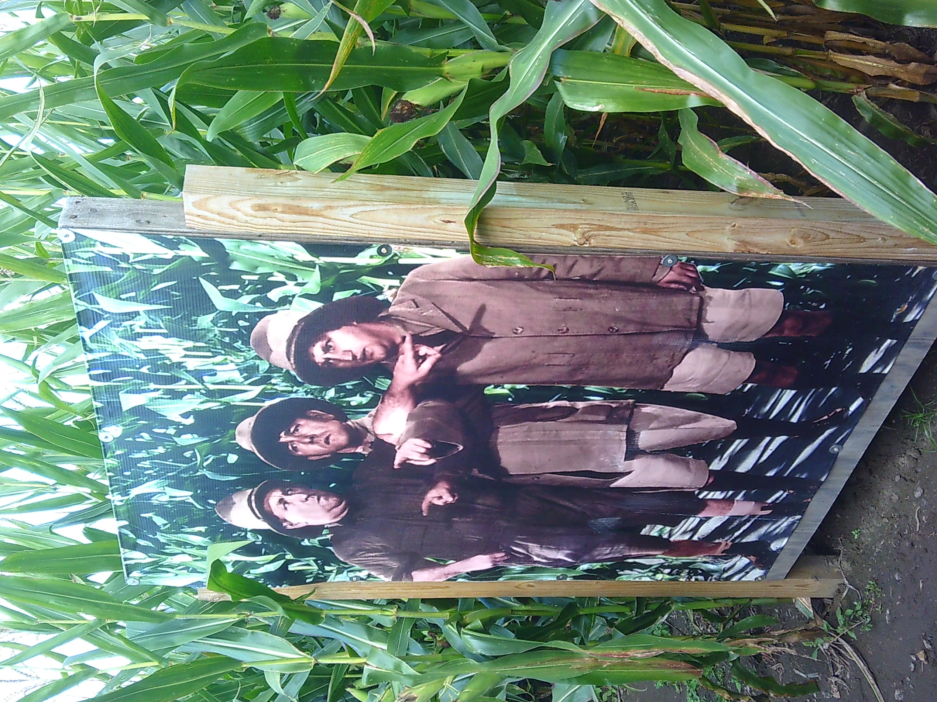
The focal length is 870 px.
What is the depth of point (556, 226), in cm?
122.5
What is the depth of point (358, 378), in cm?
135.3
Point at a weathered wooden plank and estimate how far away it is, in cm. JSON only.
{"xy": [580, 216], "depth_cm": 122.7}
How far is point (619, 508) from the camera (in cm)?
156.1
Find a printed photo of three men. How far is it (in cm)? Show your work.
Position in the image: (470, 406)
Endpoints: (97, 406), (868, 400)
Apparent size = √((868 − 97)² + (406 − 400)²) = 771 px
Physical size ≈ 125.0 cm
Distance from the camera = focal length × physical size ÷ apparent size = 870 × 125.0 ÷ 771 = 141.1 cm
